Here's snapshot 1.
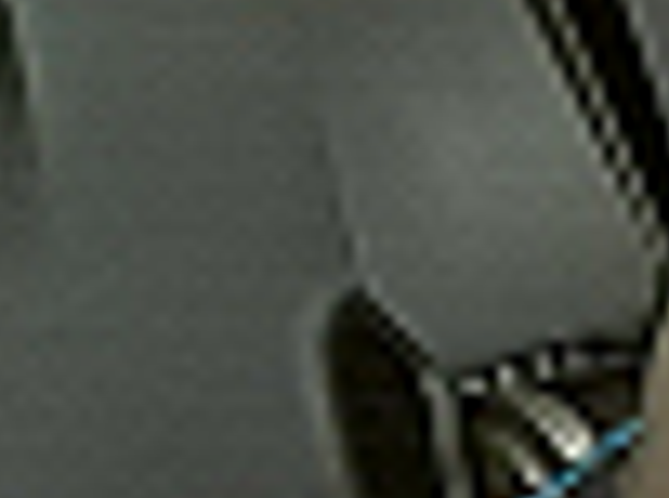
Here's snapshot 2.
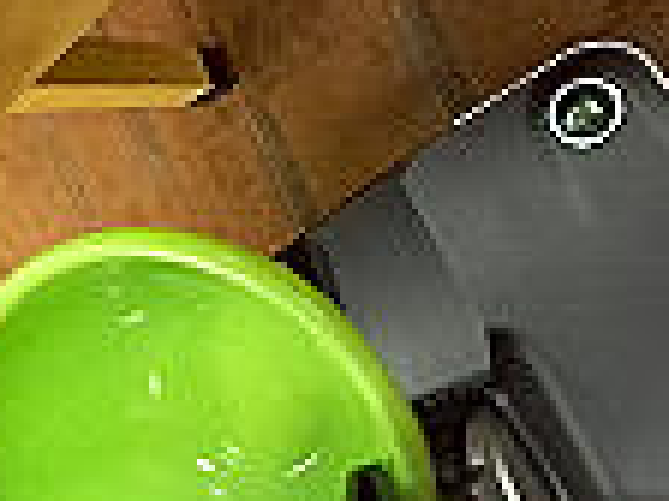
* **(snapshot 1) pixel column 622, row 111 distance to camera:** 23.7 in
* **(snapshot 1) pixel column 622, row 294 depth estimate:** 22.5 in
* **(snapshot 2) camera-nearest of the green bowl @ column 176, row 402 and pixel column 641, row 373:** The green bowl @ column 176, row 402
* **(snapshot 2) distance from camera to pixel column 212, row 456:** 6.7 in
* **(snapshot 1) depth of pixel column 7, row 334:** 19.0 in
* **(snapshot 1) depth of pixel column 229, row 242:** 19.9 in
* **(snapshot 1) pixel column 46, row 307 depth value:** 19.2 in
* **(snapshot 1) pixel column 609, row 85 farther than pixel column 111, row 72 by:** 3.5 in
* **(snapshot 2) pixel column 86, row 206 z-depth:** 50.1 in
